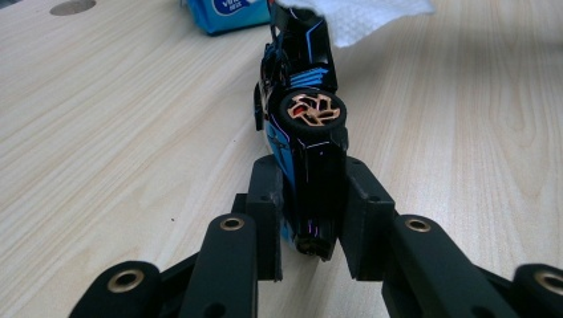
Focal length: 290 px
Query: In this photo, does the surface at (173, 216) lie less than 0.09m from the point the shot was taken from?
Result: no
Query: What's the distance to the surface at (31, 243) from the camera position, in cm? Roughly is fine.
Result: It's about 14cm away.
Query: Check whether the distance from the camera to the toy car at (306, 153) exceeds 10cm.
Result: no
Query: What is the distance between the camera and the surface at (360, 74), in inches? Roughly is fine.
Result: Maybe 9in.
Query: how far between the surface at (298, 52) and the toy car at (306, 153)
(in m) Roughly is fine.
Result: Close to 0.04m.
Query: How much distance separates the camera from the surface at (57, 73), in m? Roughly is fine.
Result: Depth: 0.24m.
